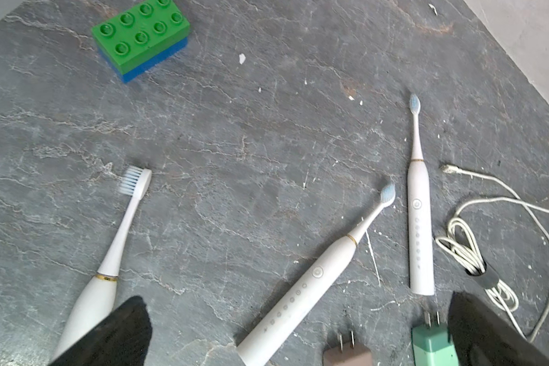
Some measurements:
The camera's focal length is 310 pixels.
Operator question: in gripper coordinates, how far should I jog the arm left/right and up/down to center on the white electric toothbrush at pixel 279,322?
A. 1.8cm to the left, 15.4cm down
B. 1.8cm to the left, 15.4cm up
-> A
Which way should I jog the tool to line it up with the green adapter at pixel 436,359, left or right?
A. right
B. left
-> A
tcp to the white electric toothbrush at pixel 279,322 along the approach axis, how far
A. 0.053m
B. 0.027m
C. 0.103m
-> C
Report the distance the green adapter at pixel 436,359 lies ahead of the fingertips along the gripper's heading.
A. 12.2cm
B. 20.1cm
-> A
